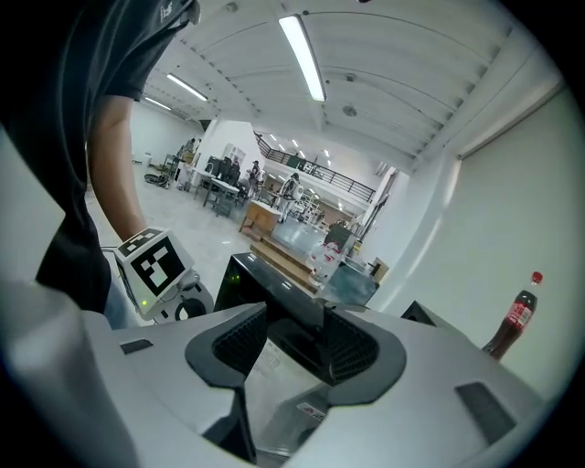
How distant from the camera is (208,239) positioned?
1.94 meters

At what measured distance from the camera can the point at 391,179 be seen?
5.09 metres

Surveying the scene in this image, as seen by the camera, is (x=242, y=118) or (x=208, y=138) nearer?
(x=242, y=118)

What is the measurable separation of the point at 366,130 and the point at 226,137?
405.5cm

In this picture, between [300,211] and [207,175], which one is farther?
[300,211]

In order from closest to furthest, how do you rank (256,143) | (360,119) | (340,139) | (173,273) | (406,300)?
(173,273) < (406,300) < (360,119) < (340,139) < (256,143)

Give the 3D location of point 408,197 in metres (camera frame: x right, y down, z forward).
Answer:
(1.744, -0.590, 1.711)

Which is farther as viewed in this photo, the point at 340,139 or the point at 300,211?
the point at 300,211

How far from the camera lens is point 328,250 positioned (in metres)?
2.15

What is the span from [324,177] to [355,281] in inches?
184.52

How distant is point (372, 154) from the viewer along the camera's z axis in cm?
206.4

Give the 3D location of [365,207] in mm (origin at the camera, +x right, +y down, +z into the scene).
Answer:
(2866, -1148, 5117)

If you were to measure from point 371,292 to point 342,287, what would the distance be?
0.33 m

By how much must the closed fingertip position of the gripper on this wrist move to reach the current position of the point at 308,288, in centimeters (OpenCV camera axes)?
(23.1, 72.9, 189.5)

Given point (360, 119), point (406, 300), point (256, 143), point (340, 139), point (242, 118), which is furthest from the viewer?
point (256, 143)

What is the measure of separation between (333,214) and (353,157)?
244.6cm

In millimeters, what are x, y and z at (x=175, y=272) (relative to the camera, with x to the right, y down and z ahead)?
(-156, 48, 148)

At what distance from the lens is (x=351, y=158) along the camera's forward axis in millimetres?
4854

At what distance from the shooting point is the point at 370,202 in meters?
5.27

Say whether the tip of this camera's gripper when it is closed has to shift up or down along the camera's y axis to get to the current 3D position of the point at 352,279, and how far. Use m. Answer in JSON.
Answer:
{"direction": "down", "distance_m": 0.395}

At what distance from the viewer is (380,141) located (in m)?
1.94

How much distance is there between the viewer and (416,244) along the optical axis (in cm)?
110.3

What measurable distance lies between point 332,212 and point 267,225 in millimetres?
3606

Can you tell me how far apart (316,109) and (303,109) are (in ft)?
1.60

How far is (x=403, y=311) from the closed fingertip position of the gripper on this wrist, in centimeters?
140.6

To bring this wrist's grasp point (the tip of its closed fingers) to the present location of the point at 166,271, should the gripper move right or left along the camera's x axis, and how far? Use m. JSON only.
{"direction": "left", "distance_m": 0.154}

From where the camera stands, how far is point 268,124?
2.61m
